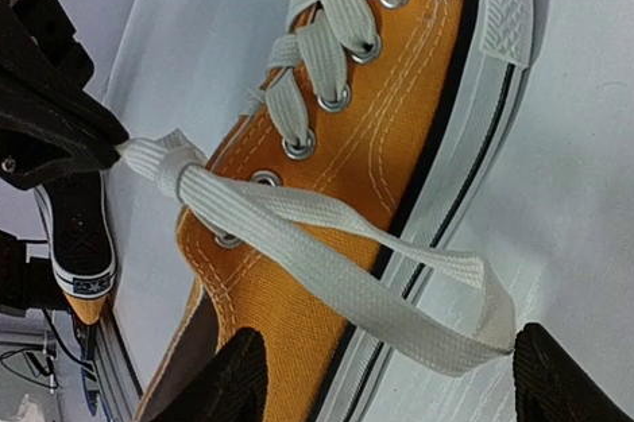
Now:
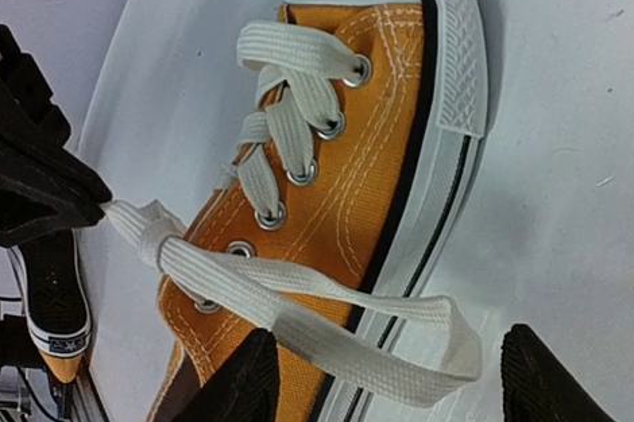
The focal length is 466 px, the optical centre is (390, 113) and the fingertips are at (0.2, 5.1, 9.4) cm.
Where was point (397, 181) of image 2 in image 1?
[435, 108]
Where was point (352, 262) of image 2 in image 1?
[384, 194]
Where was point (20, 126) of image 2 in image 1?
[35, 65]
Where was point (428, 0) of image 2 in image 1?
out of view
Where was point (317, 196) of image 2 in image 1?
[349, 123]
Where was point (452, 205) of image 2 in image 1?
[493, 138]
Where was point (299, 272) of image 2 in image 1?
[328, 204]
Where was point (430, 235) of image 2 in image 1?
[468, 170]
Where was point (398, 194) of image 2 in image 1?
[436, 123]
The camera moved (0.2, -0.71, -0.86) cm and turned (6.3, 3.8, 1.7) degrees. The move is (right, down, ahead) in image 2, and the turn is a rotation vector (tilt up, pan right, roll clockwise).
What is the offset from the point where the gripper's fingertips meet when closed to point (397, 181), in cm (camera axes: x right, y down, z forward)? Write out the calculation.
Match in image 1: (435, 108)
Lens distortion: small
Without the rotation = (435, 108) rotated by (-6.3, -3.8, -1.7) degrees = (405, 158)
Disparity in y = 158 - 181 = -23 px
Pixels from centre = 158 - 113 = 45 px
Depth = (focal length · move down - pixels from centre · move ahead) / disparity = (466 · (-0.71) - 45 · (-0.86)) / (-23) = (-330.86 - (-38.7)) / (-23) = -292.16 / (-23) = 12.7 cm
Right of the camera = (x - centre x) · depth / focal length = (397 - 390) · 12.7 / 466 = 0.2 cm
Down from the camera = (y - centre y) · depth / focal length = (181 - 113) · 12.7 / 466 = 1.9 cm
Offset = (right, down, depth) - fingertips = (0.2, 1.9, 12.7) - (0.2, 5.1, 9.4) = (0.0, -3.2, 3.3) cm
Between the fingers? no
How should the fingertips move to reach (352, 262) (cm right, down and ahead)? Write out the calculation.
Match in image 1: (384, 194)
Lens distortion: too large to triangulate
Depth by eye ≈ 12.9 cm
Right of the camera ≈ -1.1 cm
Down from the camera ≈ 4.3 cm
Offset = (right, down, depth) - fingertips = (-1.1, 4.3, 12.9) - (0.2, 5.1, 9.4) = (-1.3, -0.8, 3.5) cm
Between the fingers? no
